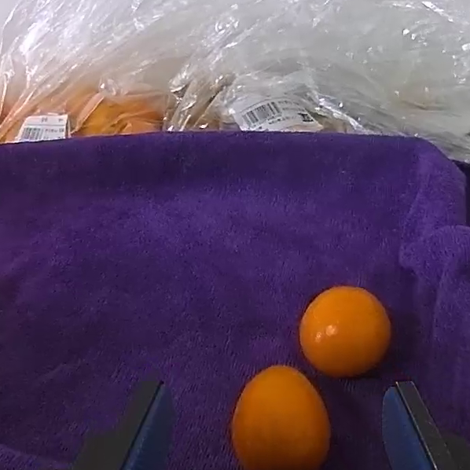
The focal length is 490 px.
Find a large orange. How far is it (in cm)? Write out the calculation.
Location: (278, 430)
Edge pixels: (231, 424), (329, 424)
Size in pixels = 329 − 231 = 98 px
Actual size ≈ 3.1 cm
Distance = focal length × actual size ÷ size in pixels = 490 × 3.1 ÷ 98 = 15.5 cm
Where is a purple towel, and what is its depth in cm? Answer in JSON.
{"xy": [170, 256], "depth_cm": 24.4}
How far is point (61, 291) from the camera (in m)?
0.229
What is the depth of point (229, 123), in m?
0.291
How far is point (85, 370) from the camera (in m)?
0.193
